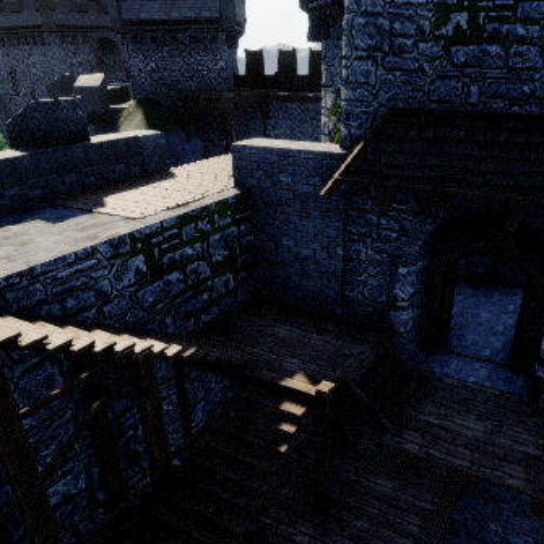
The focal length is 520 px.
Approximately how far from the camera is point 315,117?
2801 centimetres

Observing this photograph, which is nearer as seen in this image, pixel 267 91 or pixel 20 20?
pixel 267 91

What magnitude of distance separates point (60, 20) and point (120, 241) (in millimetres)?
39301

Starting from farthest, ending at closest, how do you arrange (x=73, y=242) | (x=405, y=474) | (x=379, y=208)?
(x=405, y=474)
(x=379, y=208)
(x=73, y=242)

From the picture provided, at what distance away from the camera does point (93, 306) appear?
31.2 feet

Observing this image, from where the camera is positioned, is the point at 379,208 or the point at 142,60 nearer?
the point at 379,208

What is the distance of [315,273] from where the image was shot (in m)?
12.7

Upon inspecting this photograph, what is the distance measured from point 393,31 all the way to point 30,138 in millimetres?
8240

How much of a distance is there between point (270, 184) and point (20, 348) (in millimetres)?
7500

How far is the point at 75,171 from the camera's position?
13.0 m

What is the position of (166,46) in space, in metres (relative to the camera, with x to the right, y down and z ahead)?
(-5.24, -11.08, 28.41)

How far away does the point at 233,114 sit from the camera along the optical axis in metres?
27.3

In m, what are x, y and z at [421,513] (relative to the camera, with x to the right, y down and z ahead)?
(3.28, 5.31, 10.60)

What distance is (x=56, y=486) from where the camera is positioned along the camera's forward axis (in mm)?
9299

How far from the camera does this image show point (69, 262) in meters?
8.96

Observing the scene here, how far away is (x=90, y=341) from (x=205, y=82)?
79.0 ft

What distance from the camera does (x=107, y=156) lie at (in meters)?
13.7

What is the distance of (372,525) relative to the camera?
10370 millimetres

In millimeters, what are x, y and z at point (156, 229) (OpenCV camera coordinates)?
(-2246, -755, 10557)

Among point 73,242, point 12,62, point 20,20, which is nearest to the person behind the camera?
point 73,242

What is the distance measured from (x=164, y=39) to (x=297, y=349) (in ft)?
73.1

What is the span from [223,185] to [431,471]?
339 inches

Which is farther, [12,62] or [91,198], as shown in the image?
[12,62]
